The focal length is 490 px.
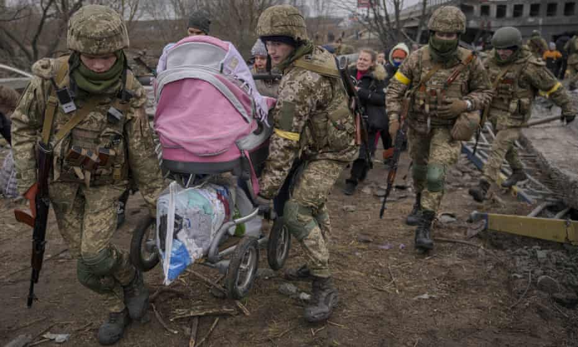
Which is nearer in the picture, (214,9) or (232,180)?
(232,180)

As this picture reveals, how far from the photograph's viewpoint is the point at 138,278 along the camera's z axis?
3.63 m

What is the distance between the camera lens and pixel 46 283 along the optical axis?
4.32 meters

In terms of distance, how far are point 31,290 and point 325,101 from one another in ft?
8.14

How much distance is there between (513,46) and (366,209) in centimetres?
288

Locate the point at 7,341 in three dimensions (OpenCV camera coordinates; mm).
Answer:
(-1989, 1182, 3488)

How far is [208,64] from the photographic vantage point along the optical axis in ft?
10.4

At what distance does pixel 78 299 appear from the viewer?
4035 millimetres

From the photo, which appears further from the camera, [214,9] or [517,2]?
[517,2]

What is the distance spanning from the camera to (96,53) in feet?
9.54

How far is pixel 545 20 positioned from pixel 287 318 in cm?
2978

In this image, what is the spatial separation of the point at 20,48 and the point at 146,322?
38.8ft

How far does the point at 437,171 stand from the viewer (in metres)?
4.88

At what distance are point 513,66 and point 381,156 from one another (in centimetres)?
328

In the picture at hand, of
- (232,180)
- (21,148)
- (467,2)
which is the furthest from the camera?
(467,2)

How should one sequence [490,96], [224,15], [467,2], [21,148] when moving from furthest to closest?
[467,2]
[224,15]
[490,96]
[21,148]

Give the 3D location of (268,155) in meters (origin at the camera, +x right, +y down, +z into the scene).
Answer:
(-0.15, -0.14, 3.67)

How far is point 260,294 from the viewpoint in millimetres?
4117

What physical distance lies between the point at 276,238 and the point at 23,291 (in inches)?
86.1

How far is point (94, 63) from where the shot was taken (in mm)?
2969

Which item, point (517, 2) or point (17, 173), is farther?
point (517, 2)

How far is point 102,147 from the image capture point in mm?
3107

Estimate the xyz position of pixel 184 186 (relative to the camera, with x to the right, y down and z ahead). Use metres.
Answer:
(-0.71, 0.09, 3.38)
